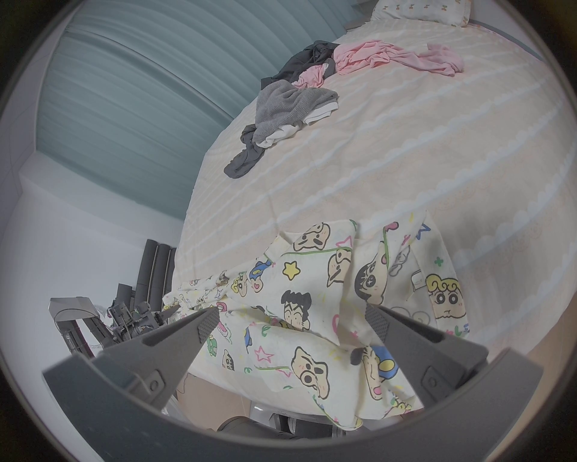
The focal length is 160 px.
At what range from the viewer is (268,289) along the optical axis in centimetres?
18.9

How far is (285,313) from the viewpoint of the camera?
0.535ft

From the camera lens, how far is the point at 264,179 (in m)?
0.353

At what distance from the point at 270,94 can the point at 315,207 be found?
1.165ft

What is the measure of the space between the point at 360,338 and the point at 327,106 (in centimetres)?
41.8

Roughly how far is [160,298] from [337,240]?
2.149 metres

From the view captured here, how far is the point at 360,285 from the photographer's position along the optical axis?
0.414 ft

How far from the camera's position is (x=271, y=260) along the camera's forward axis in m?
0.222

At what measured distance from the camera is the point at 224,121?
120.8 centimetres

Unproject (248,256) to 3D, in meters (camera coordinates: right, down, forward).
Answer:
(-0.077, 0.049, 0.297)

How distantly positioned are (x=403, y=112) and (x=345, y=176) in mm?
153

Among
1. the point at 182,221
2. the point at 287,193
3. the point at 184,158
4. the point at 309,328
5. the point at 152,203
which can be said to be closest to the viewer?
the point at 309,328

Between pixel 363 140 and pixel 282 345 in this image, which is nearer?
pixel 282 345

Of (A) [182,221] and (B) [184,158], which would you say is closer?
(B) [184,158]

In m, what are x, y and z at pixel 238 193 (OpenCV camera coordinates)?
(-0.140, -0.107, 0.420)

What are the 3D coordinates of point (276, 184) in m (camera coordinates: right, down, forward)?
(-0.025, -0.098, 0.318)

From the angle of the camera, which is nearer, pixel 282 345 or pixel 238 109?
pixel 282 345

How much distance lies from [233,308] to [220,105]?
1555 millimetres

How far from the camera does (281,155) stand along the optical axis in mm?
347

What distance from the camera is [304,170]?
27.6 cm

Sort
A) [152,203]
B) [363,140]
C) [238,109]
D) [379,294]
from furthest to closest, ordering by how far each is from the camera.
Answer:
[152,203] > [238,109] > [363,140] > [379,294]

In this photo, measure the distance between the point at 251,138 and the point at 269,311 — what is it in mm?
479

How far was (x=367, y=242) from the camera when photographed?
0.148 metres
